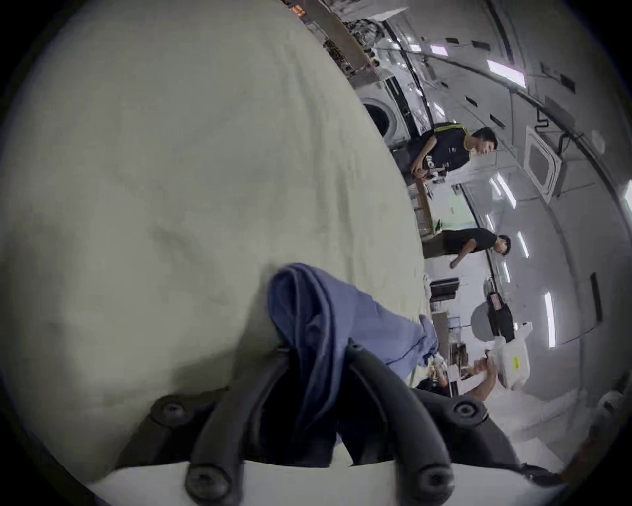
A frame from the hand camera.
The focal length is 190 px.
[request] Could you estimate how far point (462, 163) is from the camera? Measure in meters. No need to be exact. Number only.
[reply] 1.20
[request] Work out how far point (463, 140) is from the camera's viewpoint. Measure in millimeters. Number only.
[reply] 1024
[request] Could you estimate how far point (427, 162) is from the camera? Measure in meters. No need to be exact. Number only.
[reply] 1.26
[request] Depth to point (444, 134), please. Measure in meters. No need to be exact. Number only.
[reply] 1.04
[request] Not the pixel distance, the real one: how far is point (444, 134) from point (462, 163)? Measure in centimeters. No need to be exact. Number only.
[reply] 36
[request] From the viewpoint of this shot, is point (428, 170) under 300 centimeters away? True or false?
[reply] True
